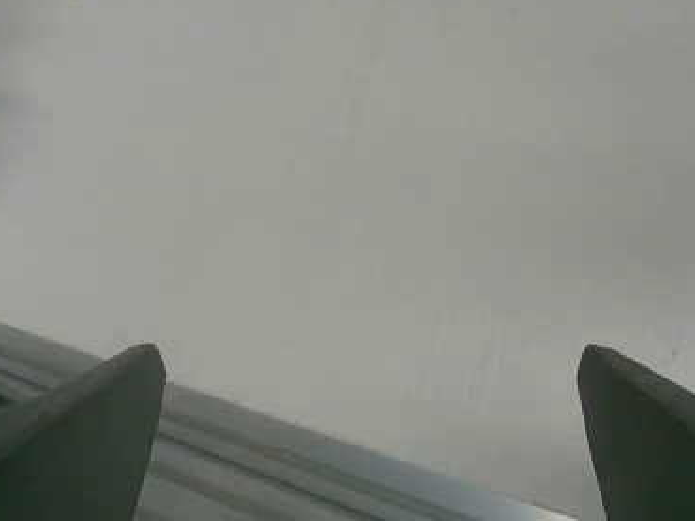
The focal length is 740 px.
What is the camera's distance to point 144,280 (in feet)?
1.668

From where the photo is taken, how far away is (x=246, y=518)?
1.405ft

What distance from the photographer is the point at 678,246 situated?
13.85 inches

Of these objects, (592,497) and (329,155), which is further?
(329,155)

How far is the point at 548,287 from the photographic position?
0.377m

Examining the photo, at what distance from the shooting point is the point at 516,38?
420mm

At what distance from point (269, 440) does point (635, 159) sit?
258mm

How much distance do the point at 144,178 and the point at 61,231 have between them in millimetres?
85

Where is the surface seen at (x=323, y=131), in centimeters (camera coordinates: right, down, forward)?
(-1.4, -8.2, 46.7)

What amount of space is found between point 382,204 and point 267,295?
0.302 feet

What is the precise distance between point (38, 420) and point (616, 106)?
0.353 meters

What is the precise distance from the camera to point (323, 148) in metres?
0.464

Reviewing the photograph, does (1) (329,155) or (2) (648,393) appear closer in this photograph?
(2) (648,393)

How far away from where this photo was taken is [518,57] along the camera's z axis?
1.365ft

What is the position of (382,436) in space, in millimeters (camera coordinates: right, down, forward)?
(20, 96, 402)

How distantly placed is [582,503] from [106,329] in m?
0.333

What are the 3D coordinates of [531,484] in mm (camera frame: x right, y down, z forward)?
(92, 111, 361)

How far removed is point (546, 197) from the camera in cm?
38.9

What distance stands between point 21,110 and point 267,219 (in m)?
0.279

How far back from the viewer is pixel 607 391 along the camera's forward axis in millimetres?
131

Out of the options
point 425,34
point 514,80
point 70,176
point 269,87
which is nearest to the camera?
point 514,80

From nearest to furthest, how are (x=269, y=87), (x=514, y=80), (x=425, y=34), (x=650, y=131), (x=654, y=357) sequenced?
(x=654, y=357) → (x=650, y=131) → (x=514, y=80) → (x=425, y=34) → (x=269, y=87)

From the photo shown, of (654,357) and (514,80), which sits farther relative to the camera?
(514,80)
